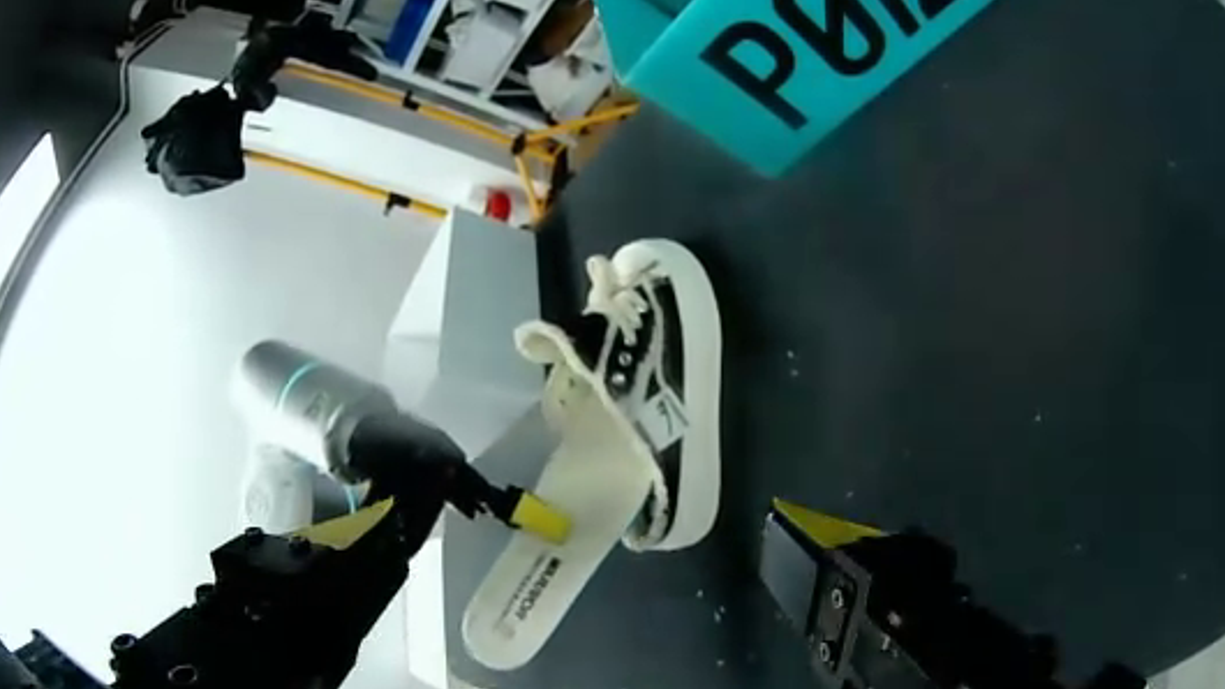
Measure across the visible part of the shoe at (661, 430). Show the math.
Actual span ≈ 23.2 cm
Opposite edges: (592, 260), (703, 534)
Span in pixels = √((703 − 592)² + (534 − 260)²) = 296 px
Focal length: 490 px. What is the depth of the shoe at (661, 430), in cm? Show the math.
Depth = focal length × actual span / span in pixels = 490 × 23.2 / 296 = 38.4 cm
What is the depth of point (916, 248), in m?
0.246
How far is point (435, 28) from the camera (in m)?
2.019
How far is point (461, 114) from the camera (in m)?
2.150
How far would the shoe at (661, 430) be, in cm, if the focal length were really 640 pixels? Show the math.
Depth = focal length × actual span / span in pixels = 640 × 23.2 / 296 = 50.2 cm
